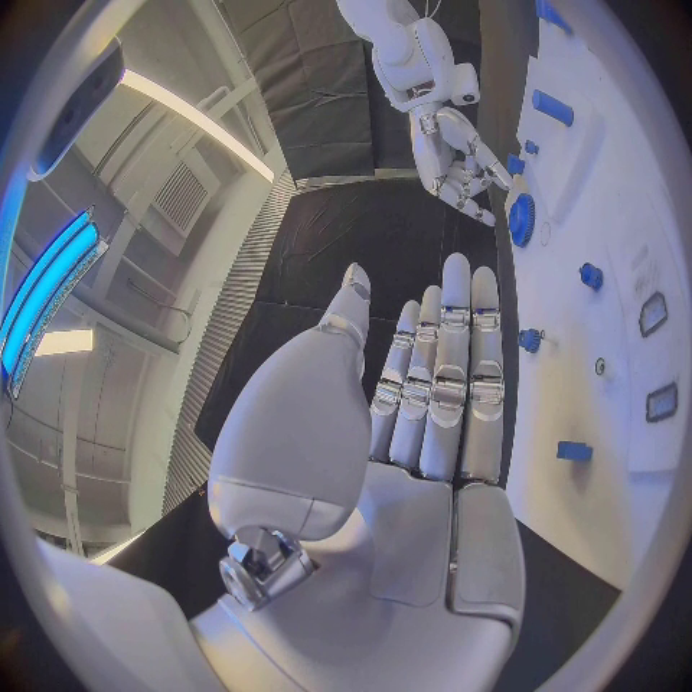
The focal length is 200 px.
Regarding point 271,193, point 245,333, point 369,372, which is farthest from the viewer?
point 271,193

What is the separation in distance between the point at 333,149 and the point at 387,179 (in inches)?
14.68

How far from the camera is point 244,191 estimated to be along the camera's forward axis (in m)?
1.820

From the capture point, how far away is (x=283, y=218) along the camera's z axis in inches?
49.34

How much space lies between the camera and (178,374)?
4.376 ft

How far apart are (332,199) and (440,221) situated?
68.2 centimetres

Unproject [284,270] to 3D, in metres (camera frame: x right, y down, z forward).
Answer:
(-0.385, -0.372, 1.090)

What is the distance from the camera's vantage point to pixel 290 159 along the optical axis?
1.098m

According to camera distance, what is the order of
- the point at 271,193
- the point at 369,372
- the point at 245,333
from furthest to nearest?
the point at 271,193, the point at 245,333, the point at 369,372

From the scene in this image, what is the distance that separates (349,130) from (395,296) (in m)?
0.857

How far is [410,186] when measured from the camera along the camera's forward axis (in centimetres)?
92.6

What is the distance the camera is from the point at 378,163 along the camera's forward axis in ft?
3.357

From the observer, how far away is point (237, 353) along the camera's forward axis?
3.429ft

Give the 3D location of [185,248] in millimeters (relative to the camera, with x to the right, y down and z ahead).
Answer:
(-1899, -922, 1677)

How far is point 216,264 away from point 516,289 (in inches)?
81.80

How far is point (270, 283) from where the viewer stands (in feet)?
3.663

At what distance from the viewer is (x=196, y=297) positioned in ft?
4.982

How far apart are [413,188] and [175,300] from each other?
2.410 meters

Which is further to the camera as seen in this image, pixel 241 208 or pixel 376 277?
pixel 241 208

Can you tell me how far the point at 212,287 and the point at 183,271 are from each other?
751mm

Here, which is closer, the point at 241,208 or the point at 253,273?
the point at 253,273

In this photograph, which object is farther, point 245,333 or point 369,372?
point 245,333

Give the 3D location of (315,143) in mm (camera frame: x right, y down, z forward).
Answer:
(-220, -1045, 976)
